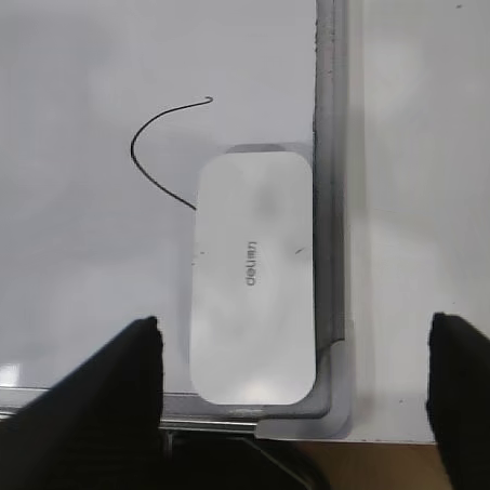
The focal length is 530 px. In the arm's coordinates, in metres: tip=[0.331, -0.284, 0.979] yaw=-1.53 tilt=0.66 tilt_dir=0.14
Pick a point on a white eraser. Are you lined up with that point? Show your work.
White eraser: at (252, 276)
Going straight down, the gripper lands at: (310, 356)
Gap right in the picture ≈ -0.027 m
Gap up in the picture ≈ 0.039 m
Picture right, in the arm's axes = (cos(yaw), sin(yaw)) = (cos(-1.53), sin(-1.53)) = (0.041, -0.999)
Picture up, in the arm's axes = (-sin(yaw), cos(yaw)) = (0.999, 0.041)
Move = gap right * picture right + gap up * picture up = -0.027 * (0.041, -0.999) + 0.039 * (0.999, 0.041) = (0.038, 0.029) m
Goal = tip + move = (0.331, -0.284) + (0.038, 0.029) = (0.369, -0.255) m
Length of the move = sqrt(0.038^2 + 0.029^2) = 0.048 m
Lined up (within 0.02 m)? 0.048 >= 0.02, so no
